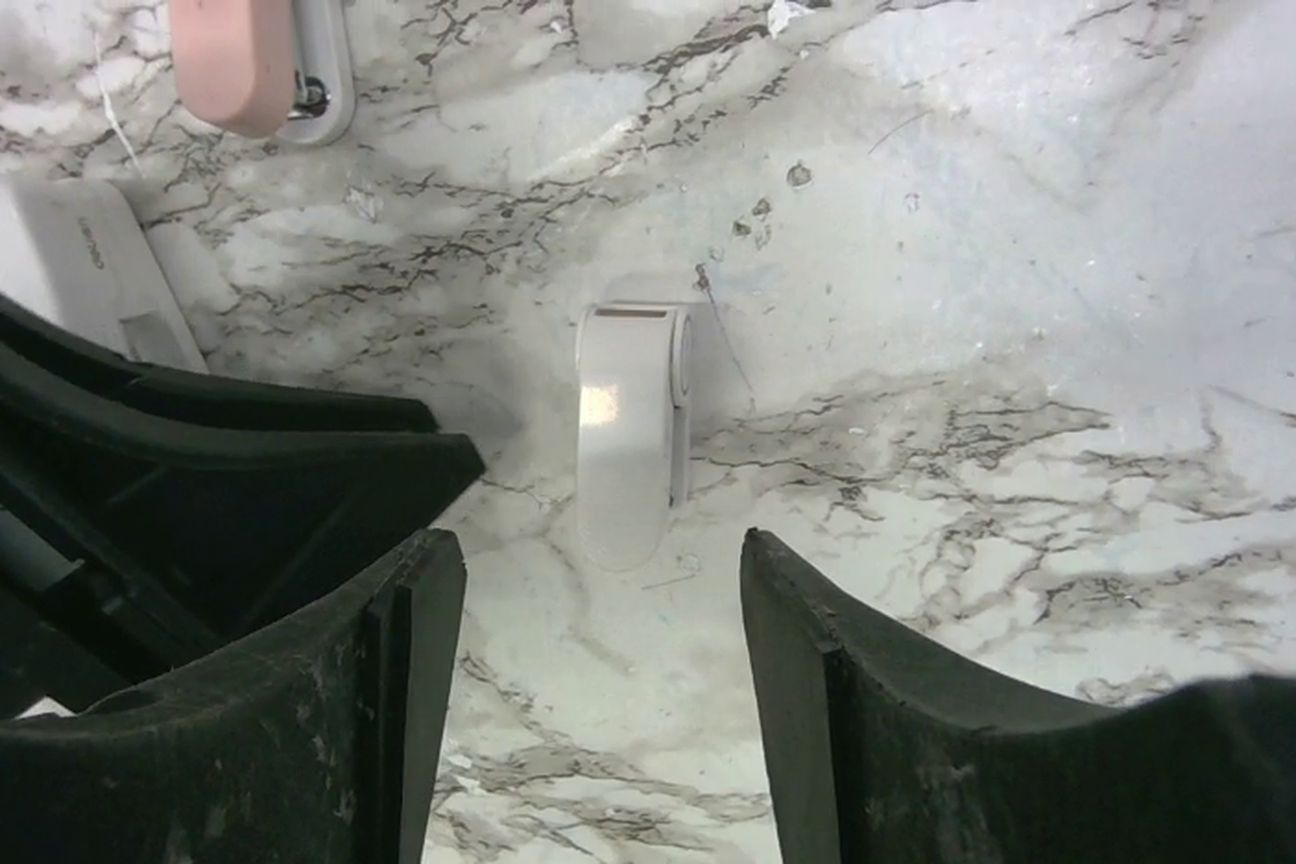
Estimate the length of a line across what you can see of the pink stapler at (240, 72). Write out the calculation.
True span ≈ 4.3 cm
Edge pixels: (176, 72), (351, 72)
Span in pixels = 351 - 176 = 175 px
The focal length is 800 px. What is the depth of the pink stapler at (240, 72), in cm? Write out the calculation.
Distance from the camera = focal length * true span / span in pixels = 800 * 4.3 / 175 = 19.7 cm
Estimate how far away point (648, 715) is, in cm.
26.2
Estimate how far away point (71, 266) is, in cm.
21.6
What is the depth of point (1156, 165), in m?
0.185
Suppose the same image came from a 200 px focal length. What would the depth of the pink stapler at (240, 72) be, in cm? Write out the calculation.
Distance from the camera = focal length * true span / span in pixels = 200 * 4.3 / 175 = 4.9 cm
